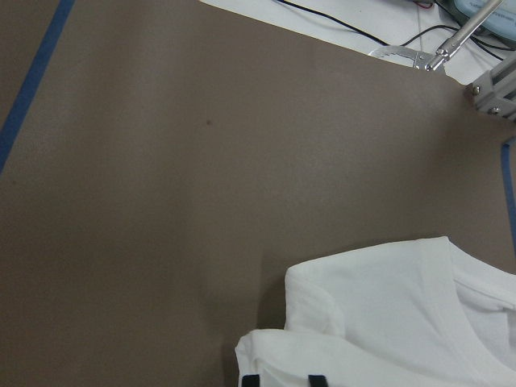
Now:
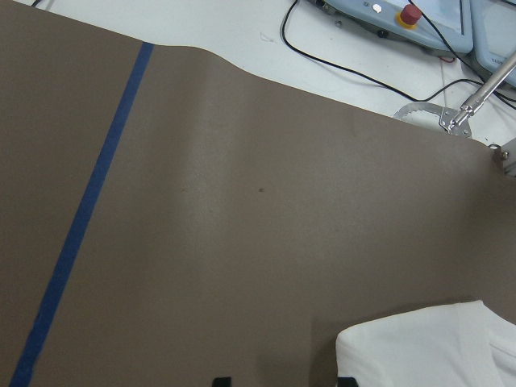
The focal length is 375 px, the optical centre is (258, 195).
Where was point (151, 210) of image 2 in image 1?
[82, 142]
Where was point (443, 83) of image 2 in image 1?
[419, 29]
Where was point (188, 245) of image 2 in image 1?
[124, 178]
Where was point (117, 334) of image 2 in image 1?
[40, 270]
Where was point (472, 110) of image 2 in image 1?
[447, 54]
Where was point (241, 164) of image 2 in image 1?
[186, 94]
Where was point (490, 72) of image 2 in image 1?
[468, 17]
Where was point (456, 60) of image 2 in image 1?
[434, 6]
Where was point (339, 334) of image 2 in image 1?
[288, 270]
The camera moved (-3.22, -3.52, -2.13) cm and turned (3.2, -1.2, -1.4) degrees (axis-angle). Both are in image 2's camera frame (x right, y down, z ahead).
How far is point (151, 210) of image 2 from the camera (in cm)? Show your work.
Match in image 1: (82, 142)
Lens distortion: small
With the camera's turn undone = (82, 142) rotated by (-3.2, 1.2, 1.4) degrees = (94, 160)
Shift in x = 94 - 151 = -57 px
Pixels from centre = 94 - 258 = -164 px
Depth = (focal length · move right - pixels from centre · move ahead) / shift = (375 · (-3.22) - (-164) · (-2.13)) / (-57) = (-1207.5 - 349.32) / (-57) = -1556.82 / (-57) = 27.3 cm
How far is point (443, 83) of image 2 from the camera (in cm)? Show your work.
Match in image 1: (419, 29)
Lens distortion: small
With the camera's turn undone = (419, 29) rotated by (-3.2, 1.2, 1.4) degrees = (428, 56)
Shift in y = 56 - 83 = -27 px
Pixels from centre = 56 - 195 = -139 px
Depth = (focal length · move down - pixels from centre · move ahead) / shift = (375 · (-3.52) - (-139) · (-2.13)) / (-27) = (-1320 - 296.07) / (-27) = -1616.07 / (-27) = 59.9 cm
